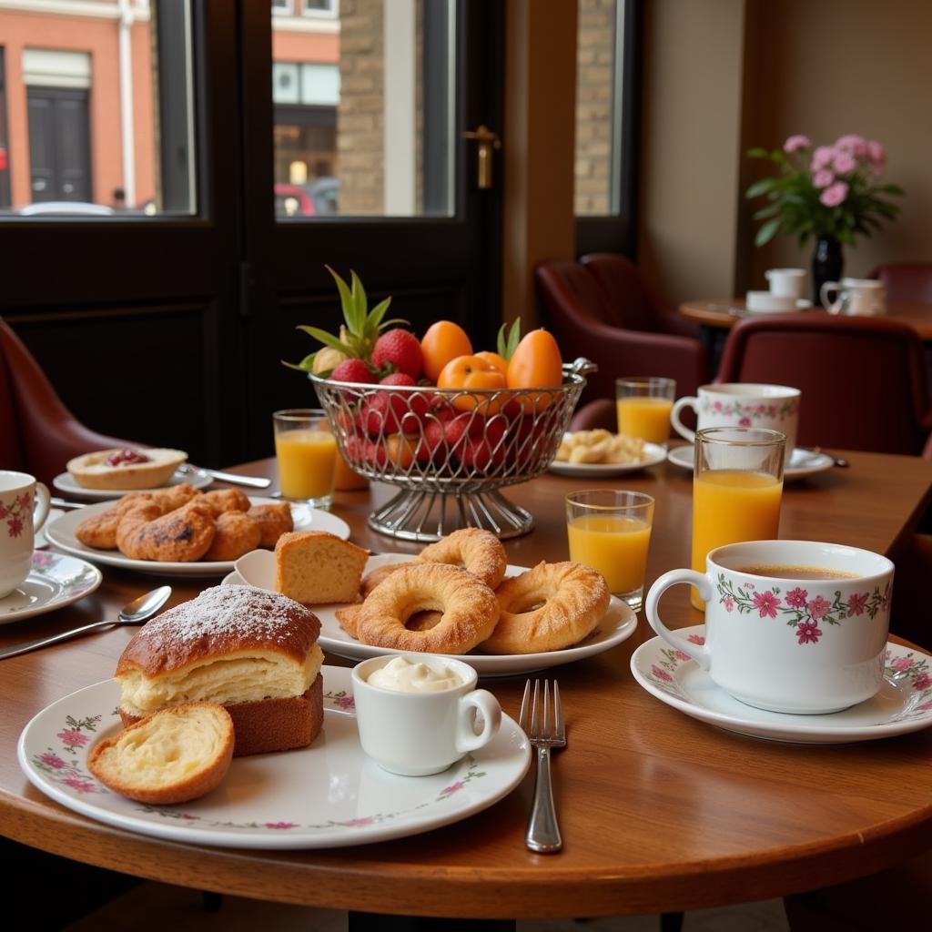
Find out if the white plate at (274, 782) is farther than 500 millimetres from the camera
yes

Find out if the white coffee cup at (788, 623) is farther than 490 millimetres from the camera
yes

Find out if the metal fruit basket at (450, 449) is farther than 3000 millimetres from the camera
no

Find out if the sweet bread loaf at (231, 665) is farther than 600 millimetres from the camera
yes

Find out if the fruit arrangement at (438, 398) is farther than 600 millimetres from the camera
yes

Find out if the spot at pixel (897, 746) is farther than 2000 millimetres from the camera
no

